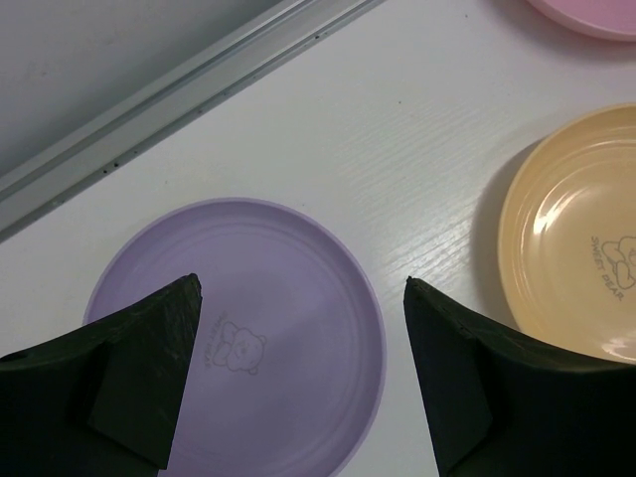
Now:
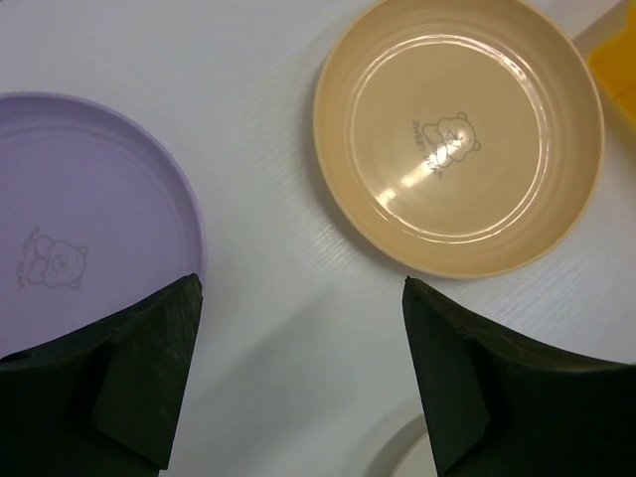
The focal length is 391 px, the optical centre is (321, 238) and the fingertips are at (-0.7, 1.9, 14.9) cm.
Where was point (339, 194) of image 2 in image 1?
[511, 302]
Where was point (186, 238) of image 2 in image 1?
[360, 334]
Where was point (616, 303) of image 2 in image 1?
out of view
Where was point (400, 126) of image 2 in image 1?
[578, 243]
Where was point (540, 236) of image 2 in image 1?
out of view
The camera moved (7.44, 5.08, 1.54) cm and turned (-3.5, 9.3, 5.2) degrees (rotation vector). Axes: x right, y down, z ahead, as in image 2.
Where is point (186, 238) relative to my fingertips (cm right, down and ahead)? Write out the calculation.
Match in image 1: (360, 334)
Lens distortion: small
Corrected for the turn = (360, 334) rotated by (3.5, -9.3, -5.2) degrees = (304, 308)
Parallax in x = 304 − 186 = 118 px
Pixels from centre = 304 − 321 = -17 px
Depth = (focal length × move right − pixels from centre × move ahead) / parallax = (391 × 7.44 − (-17) × 1.54) / 118 = (2909.04 − (-26.18)) / 118 = 2935.22 / 118 = 24.9 cm
Right of the camera = (x − centre x) × depth / focal length = (186 − 321) × 24.9 / 391 = -8.6 cm
Down from the camera = (y − centre y) × depth / focal length = (238 − 238) × 24.9 / 391 = 0.0 cm
Offset = (right, down, depth) − fingertips = (-8.6, 0.0, 24.9) − (-0.7, 1.9, 14.9) = (-7.9, -1.9, 10.0) cm
Between the fingers? no
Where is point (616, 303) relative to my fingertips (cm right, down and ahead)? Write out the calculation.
Match in image 1: out of view, so can't triangulate
Estimated depth ≈ 28.1 cm
Right of the camera ≈ 21.5 cm
Down from the camera ≈ 4.7 cm
Offset = (right, down, depth) − fingertips = (21.5, 4.7, 28.1) − (-0.7, 1.9, 14.9) = (22.2, 2.8, 13.2) cm
Between the fingers? no
